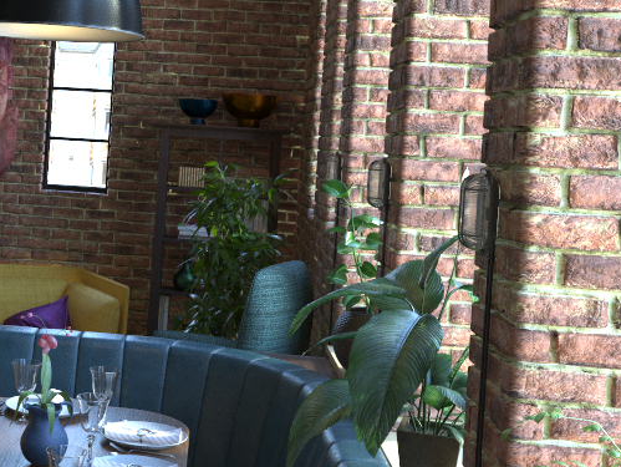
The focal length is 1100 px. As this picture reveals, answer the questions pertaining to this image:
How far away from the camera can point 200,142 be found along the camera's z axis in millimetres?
6606

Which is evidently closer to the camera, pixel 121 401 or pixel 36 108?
pixel 121 401

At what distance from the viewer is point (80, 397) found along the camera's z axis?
3.10 metres

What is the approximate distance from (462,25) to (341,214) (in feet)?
4.67

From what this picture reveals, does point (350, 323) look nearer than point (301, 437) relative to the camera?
No

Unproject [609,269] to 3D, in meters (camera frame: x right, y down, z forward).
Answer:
(0.48, 0.05, 1.95)

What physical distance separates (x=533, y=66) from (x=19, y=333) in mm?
2702

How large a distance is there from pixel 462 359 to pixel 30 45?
4.62 metres

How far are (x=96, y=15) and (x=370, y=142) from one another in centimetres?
181

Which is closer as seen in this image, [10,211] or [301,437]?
[301,437]

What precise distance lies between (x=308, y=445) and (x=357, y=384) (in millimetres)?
1048

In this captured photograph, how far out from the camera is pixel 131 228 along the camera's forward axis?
260 inches

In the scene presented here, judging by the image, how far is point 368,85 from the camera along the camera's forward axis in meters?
4.34

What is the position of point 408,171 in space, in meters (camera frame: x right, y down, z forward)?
(0.27, -0.17, 3.14)

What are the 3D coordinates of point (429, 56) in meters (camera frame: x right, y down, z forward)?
(0.33, -0.49, 3.12)

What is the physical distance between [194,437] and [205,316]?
1459 mm

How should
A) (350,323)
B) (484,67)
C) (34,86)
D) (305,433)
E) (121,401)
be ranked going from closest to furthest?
(305,433), (484,67), (350,323), (121,401), (34,86)

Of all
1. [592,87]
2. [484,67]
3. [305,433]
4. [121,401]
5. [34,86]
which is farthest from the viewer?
[34,86]

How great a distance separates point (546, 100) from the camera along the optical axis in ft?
6.30

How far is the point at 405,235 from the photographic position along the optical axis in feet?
10.3

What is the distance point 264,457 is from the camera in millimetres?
3793

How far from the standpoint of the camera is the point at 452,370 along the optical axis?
251cm

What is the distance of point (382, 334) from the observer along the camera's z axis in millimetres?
2376
